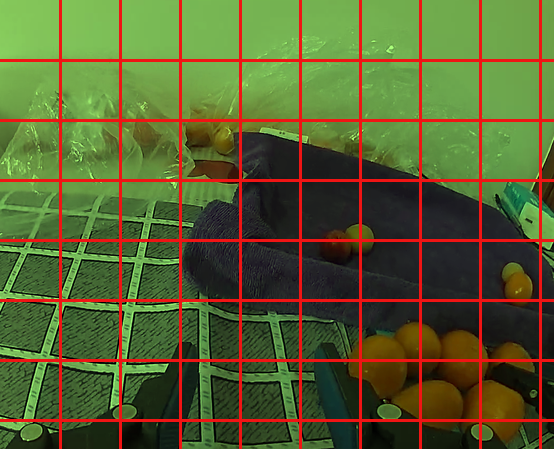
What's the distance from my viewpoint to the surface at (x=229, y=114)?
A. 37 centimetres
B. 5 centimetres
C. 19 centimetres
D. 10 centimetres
A. 37 centimetres
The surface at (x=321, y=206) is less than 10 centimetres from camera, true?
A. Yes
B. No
B. No
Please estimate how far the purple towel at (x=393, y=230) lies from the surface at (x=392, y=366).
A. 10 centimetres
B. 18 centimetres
B. 18 centimetres
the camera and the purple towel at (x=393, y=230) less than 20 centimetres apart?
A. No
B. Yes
A. No
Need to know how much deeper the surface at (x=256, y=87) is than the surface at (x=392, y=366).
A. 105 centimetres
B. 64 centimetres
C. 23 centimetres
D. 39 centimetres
C. 23 centimetres
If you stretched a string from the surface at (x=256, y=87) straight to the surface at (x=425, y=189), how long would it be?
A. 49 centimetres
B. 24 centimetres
B. 24 centimetres
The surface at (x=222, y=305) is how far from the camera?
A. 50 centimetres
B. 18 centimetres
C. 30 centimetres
B. 18 centimetres
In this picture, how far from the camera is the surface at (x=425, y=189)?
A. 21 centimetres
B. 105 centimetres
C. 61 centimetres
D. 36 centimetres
D. 36 centimetres
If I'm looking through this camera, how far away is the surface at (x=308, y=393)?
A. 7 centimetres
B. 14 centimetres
B. 14 centimetres
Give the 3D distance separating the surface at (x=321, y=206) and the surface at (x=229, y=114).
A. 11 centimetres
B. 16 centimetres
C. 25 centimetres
B. 16 centimetres
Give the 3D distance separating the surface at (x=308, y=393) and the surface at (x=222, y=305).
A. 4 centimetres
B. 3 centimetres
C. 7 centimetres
C. 7 centimetres
